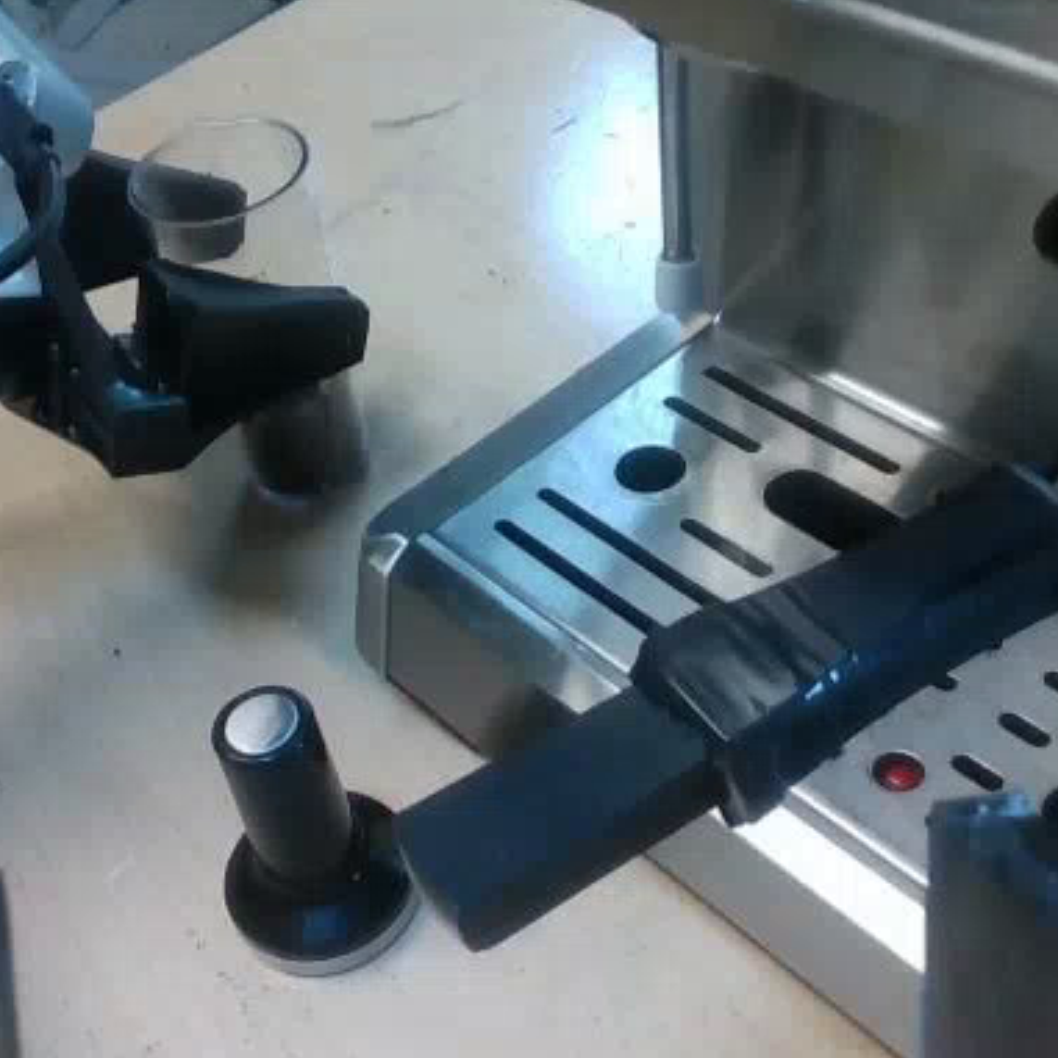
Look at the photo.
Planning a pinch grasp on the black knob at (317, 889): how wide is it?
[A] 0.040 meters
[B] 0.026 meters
A
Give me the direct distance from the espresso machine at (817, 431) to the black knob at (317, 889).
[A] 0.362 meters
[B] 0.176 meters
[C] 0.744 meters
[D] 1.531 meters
B
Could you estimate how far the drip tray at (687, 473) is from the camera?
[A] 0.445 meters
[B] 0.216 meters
A
